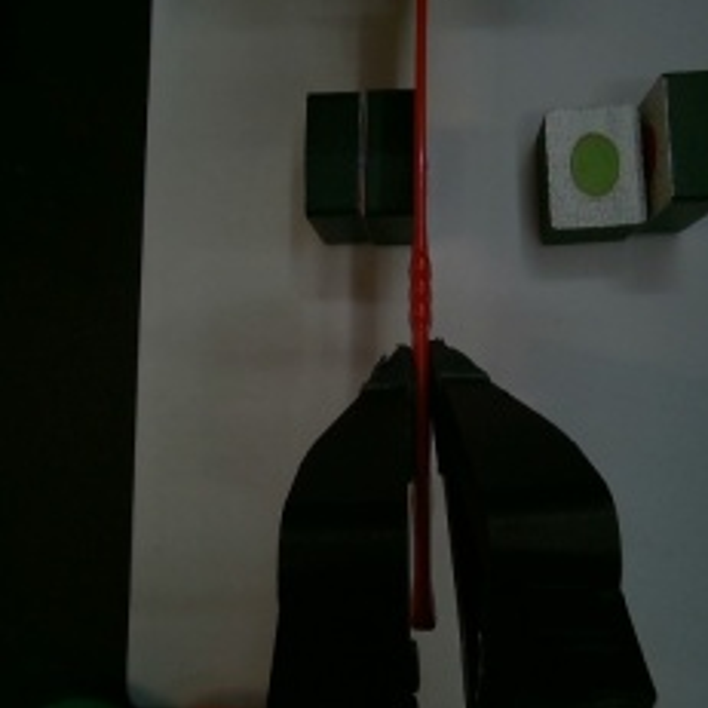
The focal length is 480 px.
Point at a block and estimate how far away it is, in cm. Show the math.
Position in the image: (593, 188)
Opposite edges: (540, 178), (641, 171)
Span in pixels = sqrt((641 - 540)^2 + (178 - 171)^2) = 101 px
Actual span: about 3.9 cm
Distance from the camera = focal length * actual span / span in pixels = 480 * 3.9 / 101 = 18.5 cm
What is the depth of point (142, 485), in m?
0.215
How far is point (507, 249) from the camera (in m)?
0.212
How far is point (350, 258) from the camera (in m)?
0.217
